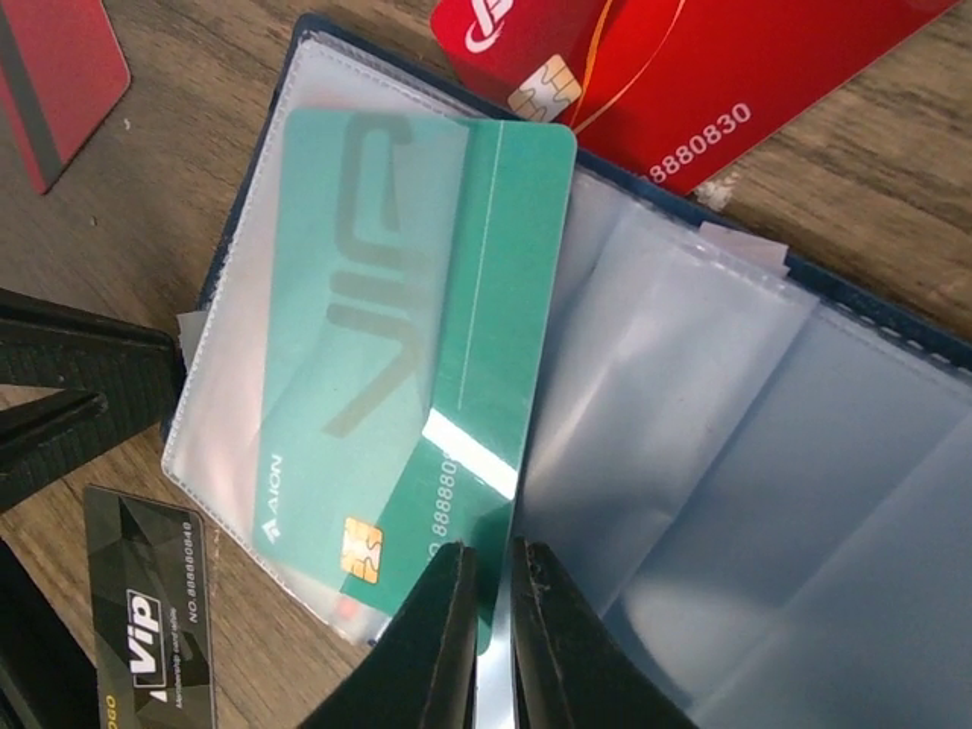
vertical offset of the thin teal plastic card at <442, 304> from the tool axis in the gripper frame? The TCP, moving up or down in the gripper frame to center on the thin teal plastic card at <442, 304>, needs to go 0.041 meters up.
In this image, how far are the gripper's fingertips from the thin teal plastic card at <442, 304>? About 0.045 meters from the thin teal plastic card at <442, 304>.
